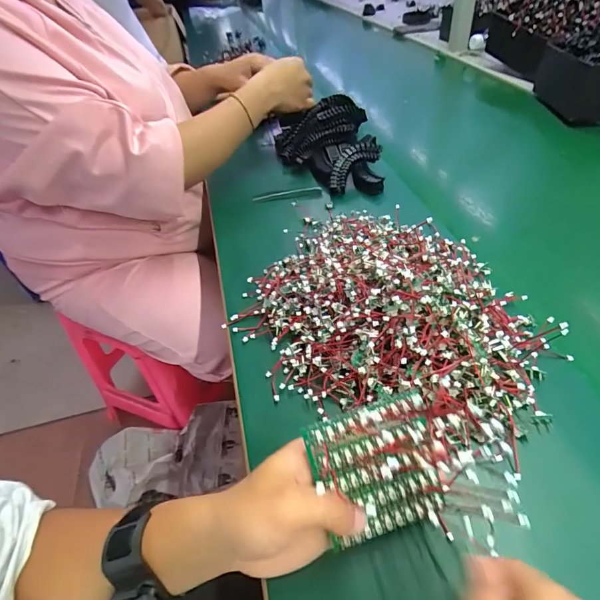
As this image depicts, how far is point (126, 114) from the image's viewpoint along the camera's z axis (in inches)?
19.80

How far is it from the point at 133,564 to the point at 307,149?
58.8 cm

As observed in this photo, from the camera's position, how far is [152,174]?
20.56 inches

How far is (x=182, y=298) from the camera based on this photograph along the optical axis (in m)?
0.69

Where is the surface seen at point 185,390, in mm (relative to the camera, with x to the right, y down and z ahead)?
(-276, 217, 917)

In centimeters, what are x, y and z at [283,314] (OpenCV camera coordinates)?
(-1.8, 1.6, 40.7)

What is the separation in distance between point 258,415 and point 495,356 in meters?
0.25

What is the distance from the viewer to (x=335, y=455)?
0.803ft

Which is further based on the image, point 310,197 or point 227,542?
point 310,197

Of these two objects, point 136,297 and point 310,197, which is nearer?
point 310,197

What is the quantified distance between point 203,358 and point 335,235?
0.32 m

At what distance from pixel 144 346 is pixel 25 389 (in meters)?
1.01

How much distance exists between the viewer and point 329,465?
0.24 meters

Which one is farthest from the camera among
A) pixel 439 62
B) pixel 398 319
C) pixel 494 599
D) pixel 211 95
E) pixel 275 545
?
pixel 439 62

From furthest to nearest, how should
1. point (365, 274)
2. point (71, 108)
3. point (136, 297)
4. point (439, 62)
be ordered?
point (439, 62) → point (136, 297) → point (71, 108) → point (365, 274)

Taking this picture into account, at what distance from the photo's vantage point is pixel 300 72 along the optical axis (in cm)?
62.6

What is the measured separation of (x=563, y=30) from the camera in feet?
2.57

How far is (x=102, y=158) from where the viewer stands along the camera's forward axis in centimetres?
52.4

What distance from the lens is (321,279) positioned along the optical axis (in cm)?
38.2

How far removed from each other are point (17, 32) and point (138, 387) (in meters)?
1.03

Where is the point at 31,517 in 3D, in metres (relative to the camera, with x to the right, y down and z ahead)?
(-0.216, 0.175, 0.306)

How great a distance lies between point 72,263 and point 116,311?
5.13 inches

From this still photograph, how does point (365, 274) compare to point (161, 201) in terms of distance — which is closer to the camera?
point (365, 274)
